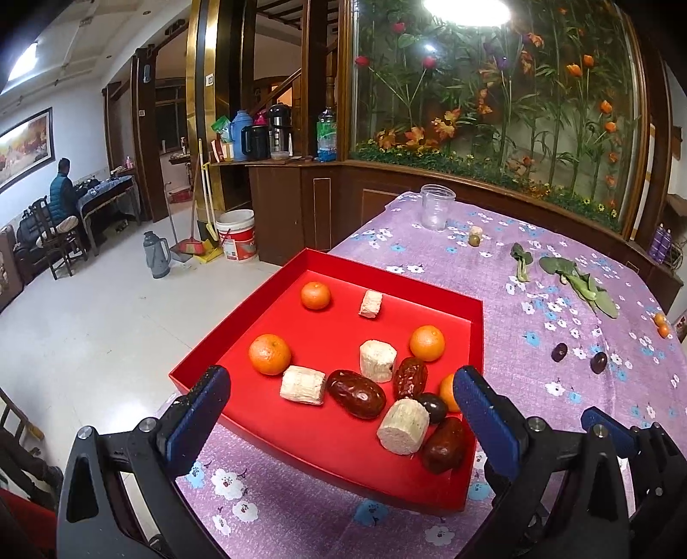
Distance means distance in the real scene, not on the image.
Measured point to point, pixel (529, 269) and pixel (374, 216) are 1.19 m apart.
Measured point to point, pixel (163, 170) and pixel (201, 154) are 2.46 m apart.
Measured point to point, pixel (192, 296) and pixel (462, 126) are 1.91 m apart.
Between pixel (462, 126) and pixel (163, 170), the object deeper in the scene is pixel (163, 170).
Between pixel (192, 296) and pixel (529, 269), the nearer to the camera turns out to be pixel (529, 269).
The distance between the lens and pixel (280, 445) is 0.17 m.
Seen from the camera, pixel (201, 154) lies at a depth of 1.61 m.
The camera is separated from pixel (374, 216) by 1.52 m.
